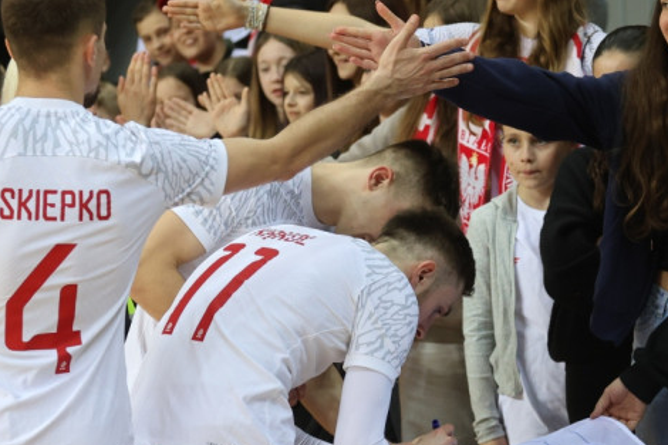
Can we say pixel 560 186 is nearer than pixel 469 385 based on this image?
Yes

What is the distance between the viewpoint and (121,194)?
6.02 meters

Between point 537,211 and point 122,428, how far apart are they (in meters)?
2.62

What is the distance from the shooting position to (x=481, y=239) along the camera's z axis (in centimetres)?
875

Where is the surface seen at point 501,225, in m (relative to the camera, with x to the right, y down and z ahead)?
(0.45, 0.01, 8.68)

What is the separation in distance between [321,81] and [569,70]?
1323mm

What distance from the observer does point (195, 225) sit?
740 cm

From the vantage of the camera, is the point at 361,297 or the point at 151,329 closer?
the point at 361,297

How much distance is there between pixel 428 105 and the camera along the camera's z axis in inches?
398

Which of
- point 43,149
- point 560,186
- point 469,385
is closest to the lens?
point 43,149

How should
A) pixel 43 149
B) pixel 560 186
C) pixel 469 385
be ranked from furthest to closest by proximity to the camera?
pixel 469 385 → pixel 560 186 → pixel 43 149

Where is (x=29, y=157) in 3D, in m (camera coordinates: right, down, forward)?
(-0.55, -0.12, 5.93)

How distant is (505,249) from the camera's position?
864cm

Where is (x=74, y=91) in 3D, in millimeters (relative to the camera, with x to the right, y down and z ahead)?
(-494, -249, 6206)

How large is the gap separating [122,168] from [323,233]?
60 centimetres

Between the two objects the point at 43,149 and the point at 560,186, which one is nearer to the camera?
the point at 43,149

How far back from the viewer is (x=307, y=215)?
7.72m

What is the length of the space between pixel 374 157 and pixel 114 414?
1.83m

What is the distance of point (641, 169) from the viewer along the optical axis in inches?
271

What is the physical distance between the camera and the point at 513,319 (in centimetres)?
851

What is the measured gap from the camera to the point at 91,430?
5.95 m

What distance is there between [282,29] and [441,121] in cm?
246

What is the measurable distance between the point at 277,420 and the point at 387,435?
248 cm
